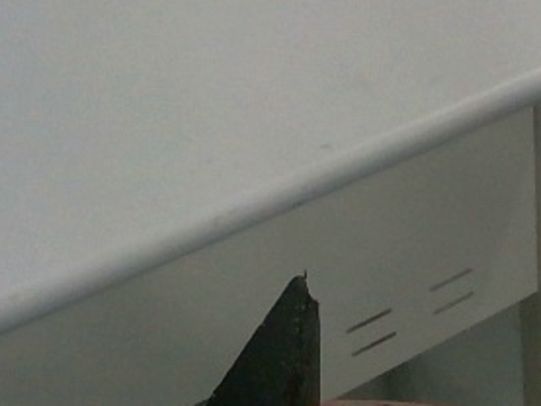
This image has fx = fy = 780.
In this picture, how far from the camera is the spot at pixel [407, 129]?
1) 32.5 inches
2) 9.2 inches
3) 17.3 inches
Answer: 3)
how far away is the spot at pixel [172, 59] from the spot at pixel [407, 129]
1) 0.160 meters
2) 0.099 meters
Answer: 1)
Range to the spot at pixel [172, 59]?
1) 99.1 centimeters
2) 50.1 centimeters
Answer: 2)
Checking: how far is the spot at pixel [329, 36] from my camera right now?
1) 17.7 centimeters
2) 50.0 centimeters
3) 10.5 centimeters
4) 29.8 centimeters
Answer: 2)
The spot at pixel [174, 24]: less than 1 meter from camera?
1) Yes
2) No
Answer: 1)
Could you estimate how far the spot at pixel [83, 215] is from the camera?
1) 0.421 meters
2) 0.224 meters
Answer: 1)
